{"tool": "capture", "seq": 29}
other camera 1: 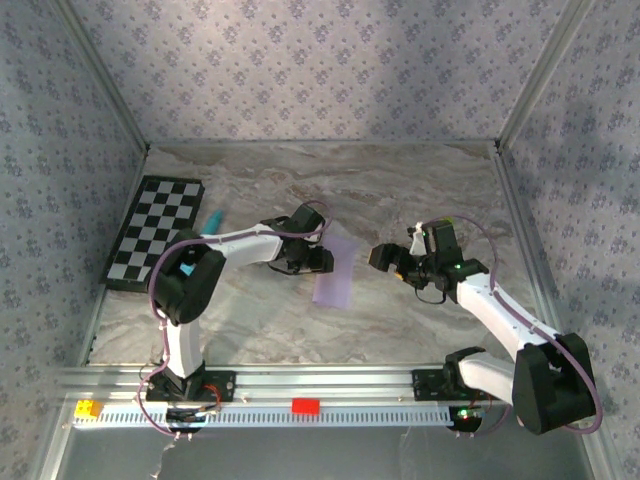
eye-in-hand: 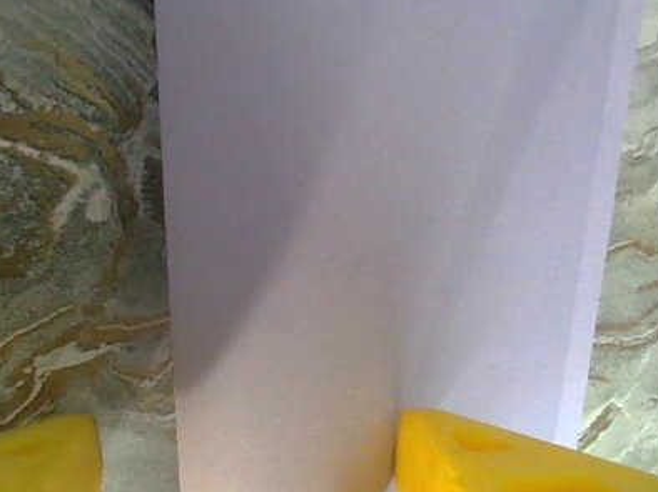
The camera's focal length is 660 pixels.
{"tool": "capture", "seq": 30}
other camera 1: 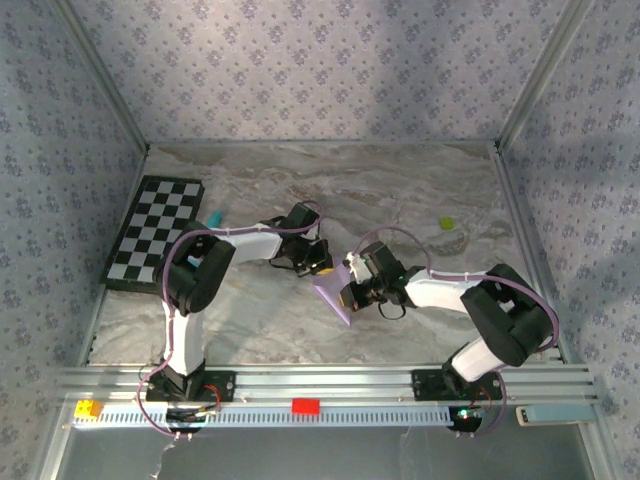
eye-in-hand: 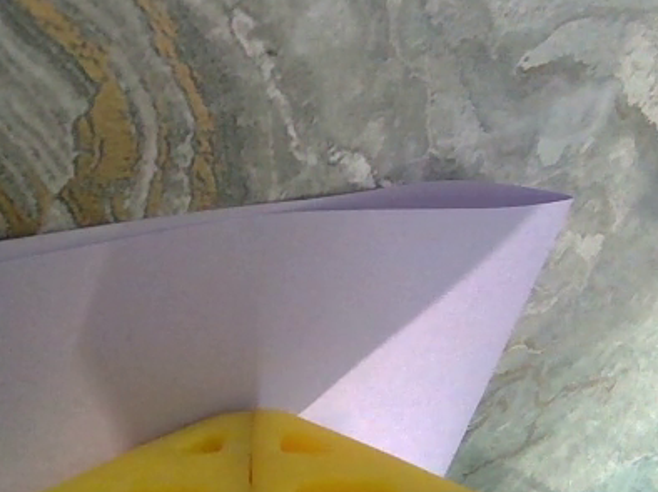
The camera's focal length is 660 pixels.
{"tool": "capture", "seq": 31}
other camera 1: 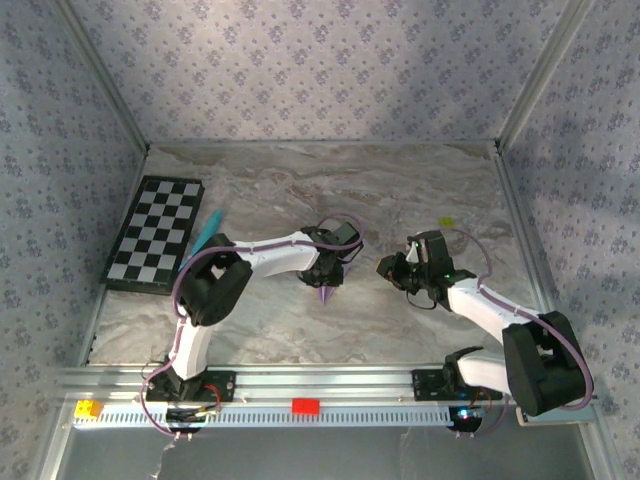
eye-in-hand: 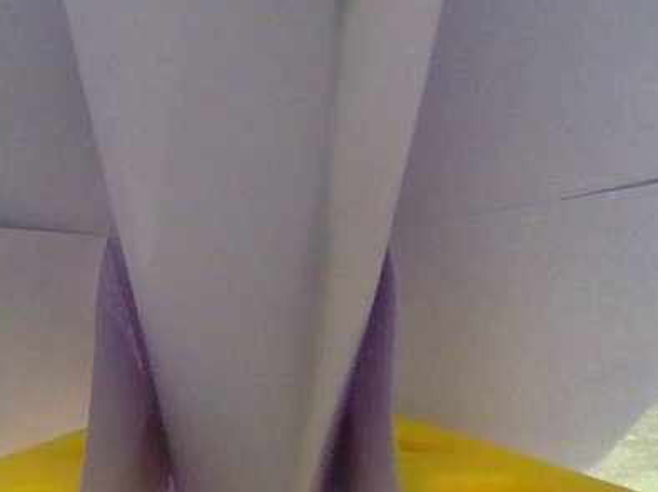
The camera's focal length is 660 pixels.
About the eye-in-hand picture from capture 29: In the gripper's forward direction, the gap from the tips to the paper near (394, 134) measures 0.9 in.
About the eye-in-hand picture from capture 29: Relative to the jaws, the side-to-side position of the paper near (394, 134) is 0.9 in to the right.
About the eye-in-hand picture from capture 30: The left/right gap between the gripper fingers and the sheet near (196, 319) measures 0.2 in to the left.
